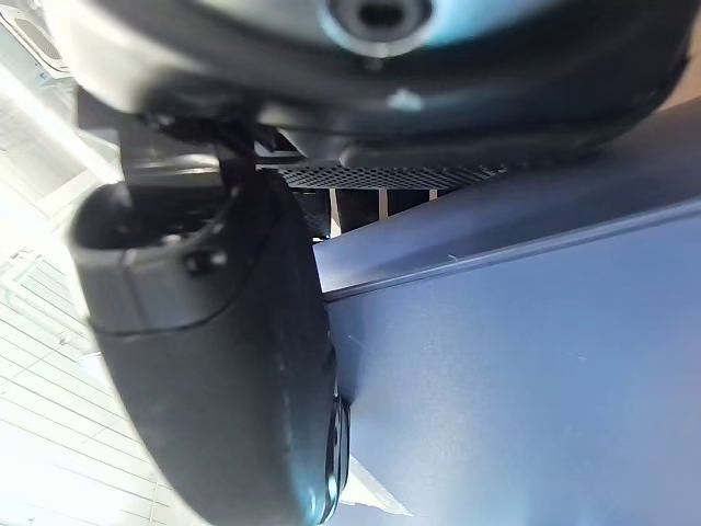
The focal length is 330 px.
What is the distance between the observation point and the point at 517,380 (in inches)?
3.13

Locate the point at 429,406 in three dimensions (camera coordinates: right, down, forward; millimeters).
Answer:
(20, 38, 93)

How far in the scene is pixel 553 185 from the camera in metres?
0.067

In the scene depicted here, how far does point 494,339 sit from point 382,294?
2.7 cm

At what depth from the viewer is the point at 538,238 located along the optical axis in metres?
0.059

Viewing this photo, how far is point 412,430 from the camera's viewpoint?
4.01 inches

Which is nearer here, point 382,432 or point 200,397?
point 200,397

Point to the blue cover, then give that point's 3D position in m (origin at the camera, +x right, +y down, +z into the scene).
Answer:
(525, 361), at (0.038, 0.021, 0.076)

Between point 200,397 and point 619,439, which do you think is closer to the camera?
point 200,397

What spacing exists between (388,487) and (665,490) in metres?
0.082

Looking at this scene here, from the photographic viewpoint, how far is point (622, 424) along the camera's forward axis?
0.078 m

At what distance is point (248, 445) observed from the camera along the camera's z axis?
0.194 ft

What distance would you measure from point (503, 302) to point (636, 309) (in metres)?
0.023

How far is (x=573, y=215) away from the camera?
0.060 meters

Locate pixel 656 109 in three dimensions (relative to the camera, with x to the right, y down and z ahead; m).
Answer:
(0.049, -0.026, 0.053)

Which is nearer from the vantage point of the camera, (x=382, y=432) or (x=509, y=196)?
(x=509, y=196)

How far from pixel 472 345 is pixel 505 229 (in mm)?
28

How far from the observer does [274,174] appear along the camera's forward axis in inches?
2.40
